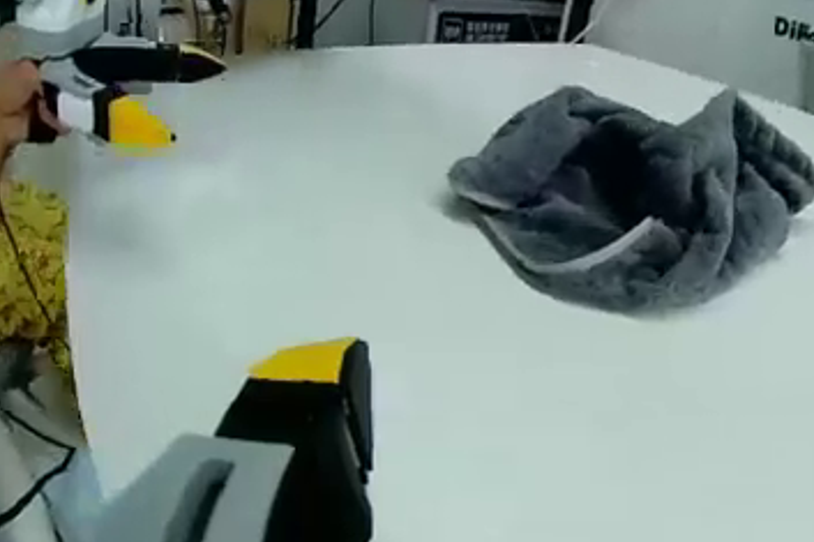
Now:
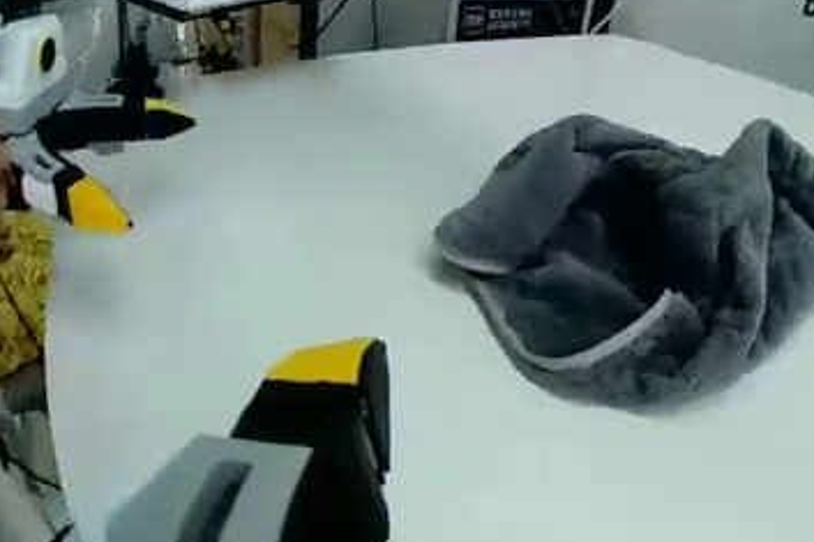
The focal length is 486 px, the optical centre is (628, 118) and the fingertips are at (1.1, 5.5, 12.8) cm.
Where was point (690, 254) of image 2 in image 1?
[668, 196]
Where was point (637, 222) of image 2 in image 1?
[621, 174]
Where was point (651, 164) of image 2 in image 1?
[633, 125]
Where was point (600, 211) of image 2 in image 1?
[588, 167]
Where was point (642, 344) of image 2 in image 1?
[629, 256]
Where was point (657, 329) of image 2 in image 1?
[642, 243]
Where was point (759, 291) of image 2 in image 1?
[726, 223]
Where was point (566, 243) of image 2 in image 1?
[560, 188]
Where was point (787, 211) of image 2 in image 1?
[751, 172]
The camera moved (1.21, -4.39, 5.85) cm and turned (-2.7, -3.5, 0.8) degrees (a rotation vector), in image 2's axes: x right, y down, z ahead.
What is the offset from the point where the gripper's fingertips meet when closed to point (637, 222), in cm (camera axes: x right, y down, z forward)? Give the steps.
Same point in image 1: (621, 174)
Lens distortion: small
With the camera's turn undone = (621, 174) rotated by (2.7, 3.5, -0.8) degrees = (651, 151)
Disparity in y = 151 − 222 = -71 px
Pixels from centre = 151 − 118 = 33 px
Depth = (focal length × move down − pixels from centre × move ahead) / disparity = (486 × (-4.39) − 33 × 5.85) / (-71) = (-2133.54 − 193.05) / (-71) = -2326.59 / (-71) = 32.8 cm
Right of the camera = (x − centre x) × depth / focal length = (637 − 628) × 32.8 / 486 = 0.6 cm
Down from the camera = (y − centre y) × depth / focal length = (222 − 118) × 32.8 / 486 = 7.0 cm
Offset = (right, down, depth) − fingertips = (0.6, 7.0, 32.8) − (1.1, 5.5, 12.8) = (-0.5, 1.5, 20.0) cm
Between the fingers? no
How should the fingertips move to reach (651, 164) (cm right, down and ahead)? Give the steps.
Same point in image 1: (633, 125)
Lens distortion: small
With the camera's turn undone = (633, 125) rotated by (2.7, 3.5, -0.8) degrees = (663, 102)
Disparity in y = 102 − 164 = -62 px
Pixels from centre = 102 − 118 = -16 px
Depth = (focal length × move down − pixels from centre × move ahead) / disparity = (486 × (-4.39) − (-16) × 5.85) / (-62) = (-2133.54 − (-93.6)) / (-62) = -2039.94 / (-62) = 32.9 cm
Right of the camera = (x − centre x) × depth / focal length = (651 − 628) × 32.9 / 486 = 1.6 cm
Down from the camera = (y − centre y) × depth / focal length = (164 − 118) × 32.9 / 486 = 3.1 cm
Offset = (right, down, depth) − fingertips = (1.6, 3.1, 32.9) − (1.1, 5.5, 12.8) = (0.5, -2.4, 20.1) cm
Between the fingers? no
